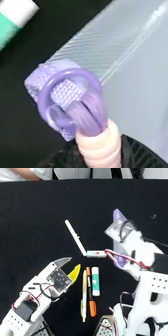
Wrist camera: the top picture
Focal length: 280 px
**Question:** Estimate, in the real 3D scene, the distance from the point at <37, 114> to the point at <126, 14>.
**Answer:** 0.115 meters

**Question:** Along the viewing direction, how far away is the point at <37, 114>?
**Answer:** 0.252 meters

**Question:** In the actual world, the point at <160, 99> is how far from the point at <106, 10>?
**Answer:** 0.094 meters

